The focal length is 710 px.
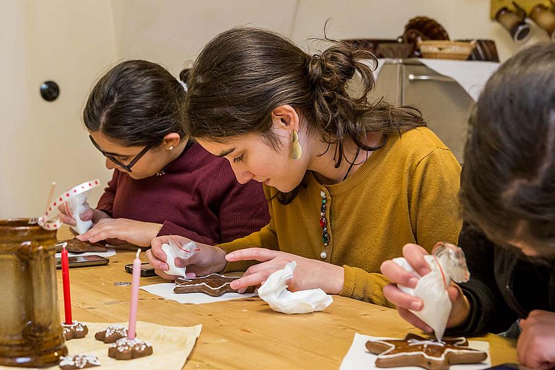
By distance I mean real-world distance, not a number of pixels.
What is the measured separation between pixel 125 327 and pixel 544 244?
68 centimetres

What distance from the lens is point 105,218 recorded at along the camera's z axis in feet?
7.55

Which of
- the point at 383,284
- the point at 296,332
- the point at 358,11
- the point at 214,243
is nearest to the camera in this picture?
the point at 296,332

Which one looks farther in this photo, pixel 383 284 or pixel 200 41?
pixel 200 41

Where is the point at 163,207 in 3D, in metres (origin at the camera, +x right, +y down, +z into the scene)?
(-0.37, 0.07, 2.28)

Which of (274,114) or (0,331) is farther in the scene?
(274,114)

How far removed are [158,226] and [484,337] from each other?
47.0 inches

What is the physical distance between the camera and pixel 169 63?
3.65m

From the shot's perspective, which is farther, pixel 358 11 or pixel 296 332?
pixel 358 11

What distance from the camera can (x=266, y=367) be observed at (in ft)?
3.30

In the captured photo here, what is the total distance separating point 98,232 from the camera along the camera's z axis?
6.91 ft

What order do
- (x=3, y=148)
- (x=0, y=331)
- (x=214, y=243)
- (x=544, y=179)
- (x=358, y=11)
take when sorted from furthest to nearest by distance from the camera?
(x=358, y=11), (x=3, y=148), (x=214, y=243), (x=0, y=331), (x=544, y=179)

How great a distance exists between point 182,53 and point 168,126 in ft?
5.13

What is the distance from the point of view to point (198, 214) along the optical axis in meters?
2.21

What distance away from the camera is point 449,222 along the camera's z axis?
4.95 ft

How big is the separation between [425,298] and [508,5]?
3.21 meters

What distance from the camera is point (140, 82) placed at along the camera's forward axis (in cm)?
213

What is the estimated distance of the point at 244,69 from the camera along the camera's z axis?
58.6 inches

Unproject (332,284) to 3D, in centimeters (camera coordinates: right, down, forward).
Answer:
(11, 21, 146)

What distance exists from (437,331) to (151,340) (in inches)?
17.7

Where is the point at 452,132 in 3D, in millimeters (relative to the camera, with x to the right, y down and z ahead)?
(895, -269, 3615)

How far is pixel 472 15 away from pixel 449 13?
0.16 metres

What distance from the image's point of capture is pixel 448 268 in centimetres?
105
